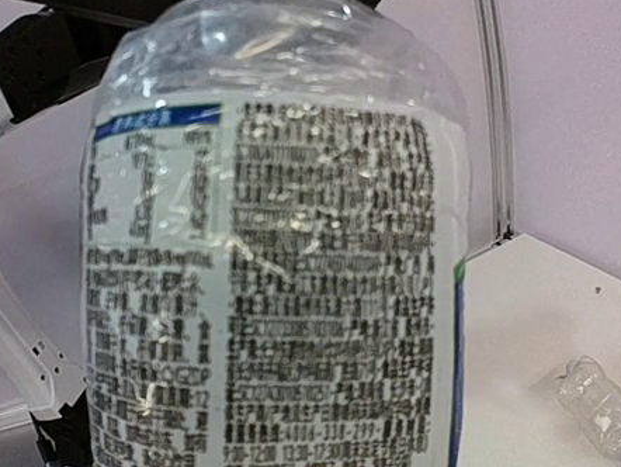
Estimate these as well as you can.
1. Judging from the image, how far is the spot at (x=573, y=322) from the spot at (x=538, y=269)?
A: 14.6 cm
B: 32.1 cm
A
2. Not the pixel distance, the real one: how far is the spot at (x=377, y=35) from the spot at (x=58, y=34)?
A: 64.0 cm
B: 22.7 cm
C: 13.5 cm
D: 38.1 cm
B
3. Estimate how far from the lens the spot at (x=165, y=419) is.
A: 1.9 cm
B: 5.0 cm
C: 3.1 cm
B
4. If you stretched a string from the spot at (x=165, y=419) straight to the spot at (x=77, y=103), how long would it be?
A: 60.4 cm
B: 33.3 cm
A
